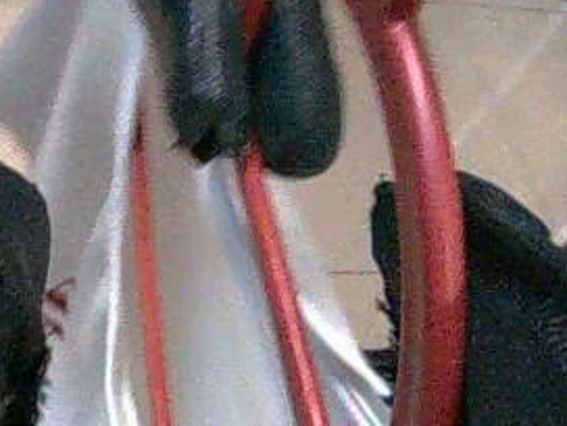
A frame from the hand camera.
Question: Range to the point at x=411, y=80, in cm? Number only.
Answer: 7.7

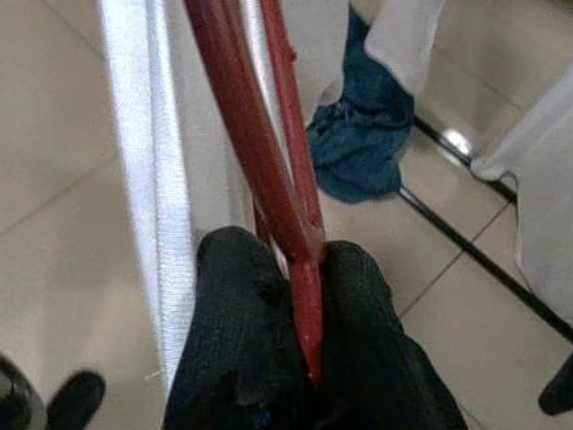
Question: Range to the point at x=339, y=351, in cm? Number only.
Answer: 6.6

